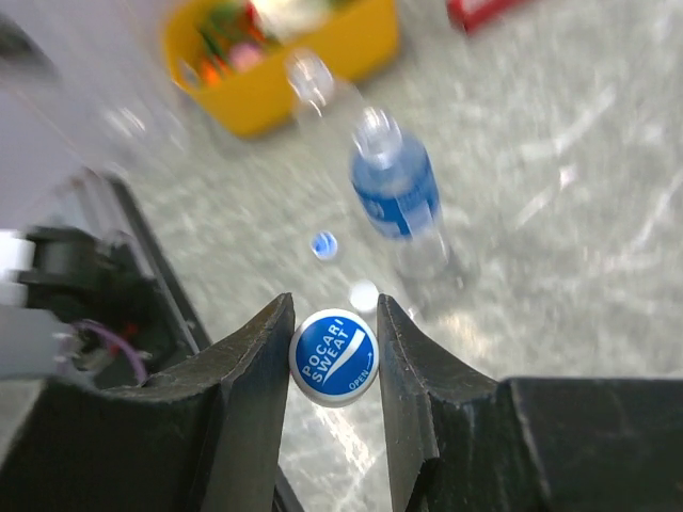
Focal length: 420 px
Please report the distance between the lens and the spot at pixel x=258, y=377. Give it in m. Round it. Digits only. 0.09
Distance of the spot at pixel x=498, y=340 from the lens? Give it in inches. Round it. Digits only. 15
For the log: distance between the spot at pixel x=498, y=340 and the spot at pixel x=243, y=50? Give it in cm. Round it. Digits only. 46
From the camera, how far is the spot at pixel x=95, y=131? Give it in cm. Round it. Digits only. 66
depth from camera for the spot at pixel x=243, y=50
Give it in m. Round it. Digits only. 0.53
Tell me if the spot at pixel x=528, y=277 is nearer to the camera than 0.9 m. yes
